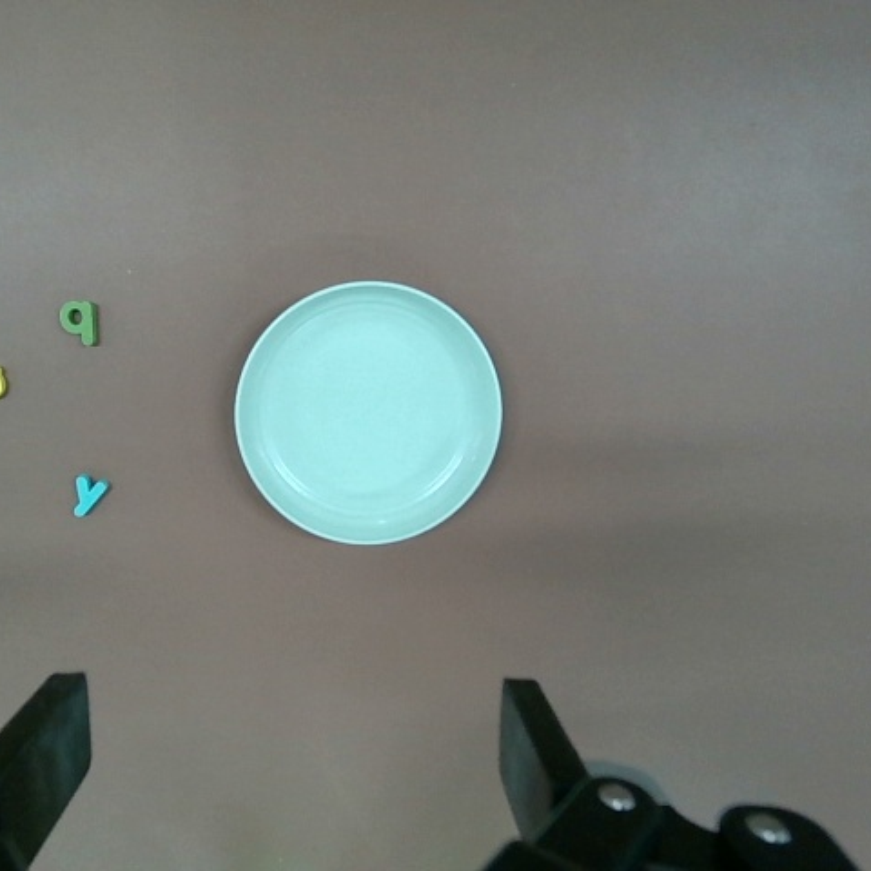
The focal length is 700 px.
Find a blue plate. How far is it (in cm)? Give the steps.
Position in the image: (369, 389)
Endpoints: (236, 412), (501, 412)
Size in the image = 501 − 236 = 265 px
Real size ≈ 19.8 cm
Distance from the camera = focal length × real size / size in the image = 700 × 19.8 / 265 = 52.3 cm
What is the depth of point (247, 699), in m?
0.598
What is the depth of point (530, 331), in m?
0.540
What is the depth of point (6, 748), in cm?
11.9
